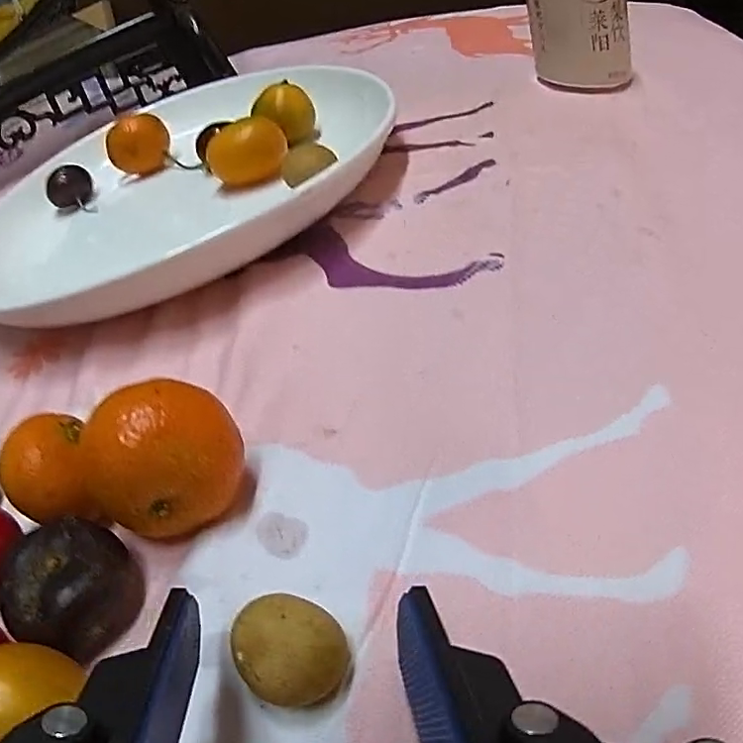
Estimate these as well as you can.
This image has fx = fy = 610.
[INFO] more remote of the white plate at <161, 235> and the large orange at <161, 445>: the white plate
